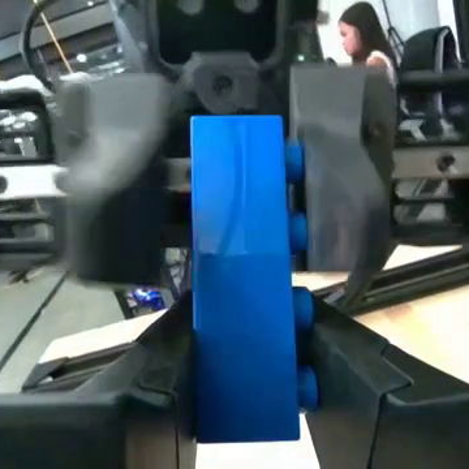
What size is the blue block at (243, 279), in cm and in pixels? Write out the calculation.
Real size ≈ 6.6 cm
Edge pixels: (239, 116), (248, 441)
Apparent size = √((248 − 239)² + (441 − 116)²) = 325 px
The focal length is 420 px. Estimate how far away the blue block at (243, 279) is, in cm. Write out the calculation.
Distance = focal length × real size ÷ apparent size = 420 × 6.6 ÷ 325 = 8.5 cm
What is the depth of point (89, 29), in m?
3.911
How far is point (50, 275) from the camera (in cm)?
428.3
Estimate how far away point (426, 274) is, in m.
0.626
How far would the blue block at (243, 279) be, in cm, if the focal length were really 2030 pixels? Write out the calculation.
Distance = focal length × real size ÷ apparent size = 2030 × 6.6 ÷ 325 = 41.2 cm
